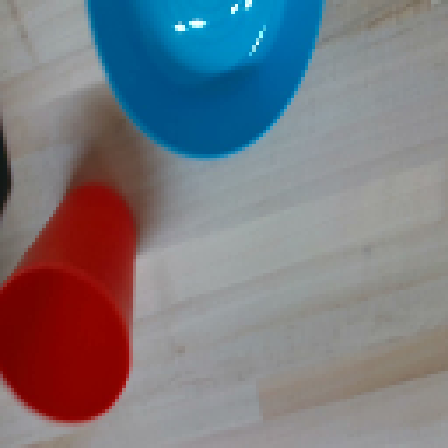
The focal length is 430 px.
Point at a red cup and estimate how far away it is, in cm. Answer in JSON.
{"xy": [64, 309], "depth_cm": 27.0}
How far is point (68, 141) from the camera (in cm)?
27.0
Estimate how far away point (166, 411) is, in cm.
34.5
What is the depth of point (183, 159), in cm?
27.4
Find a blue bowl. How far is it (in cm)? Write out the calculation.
Location: (218, 103)
Edges: (110, 78), (299, 78)
Size in the image = 299 - 110 = 189 px
True size ~ 9.9 cm
Distance from the camera = focal length * true size / size in the image = 430 * 9.9 / 189 = 22.5 cm
